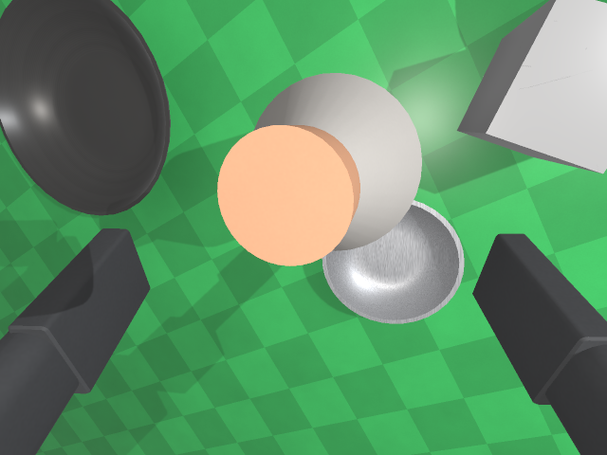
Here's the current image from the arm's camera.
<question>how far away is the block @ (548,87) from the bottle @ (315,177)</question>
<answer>I get 0.12 metres.</answer>
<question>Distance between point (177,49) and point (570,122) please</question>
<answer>Estimated: 0.24 metres.</answer>
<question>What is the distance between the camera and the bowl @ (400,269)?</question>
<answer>Estimated at 0.24 metres.</answer>
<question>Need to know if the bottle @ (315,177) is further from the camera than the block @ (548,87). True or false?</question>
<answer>false</answer>
